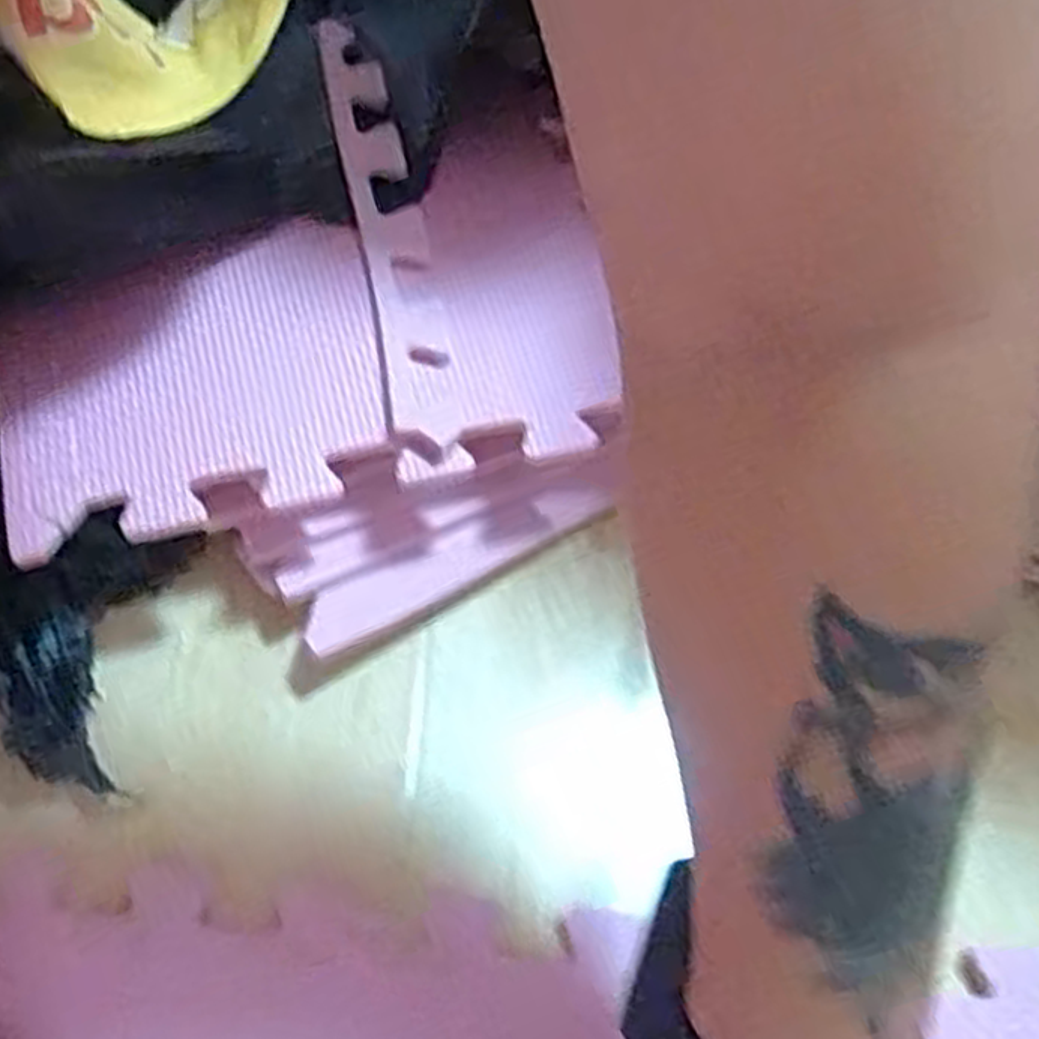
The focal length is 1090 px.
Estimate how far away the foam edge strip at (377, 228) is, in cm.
52.7
